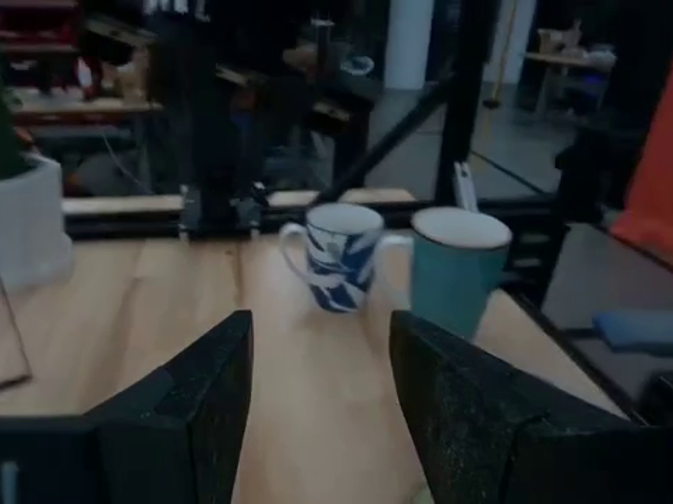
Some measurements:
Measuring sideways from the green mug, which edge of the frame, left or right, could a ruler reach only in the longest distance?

left

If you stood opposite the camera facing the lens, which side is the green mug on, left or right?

left

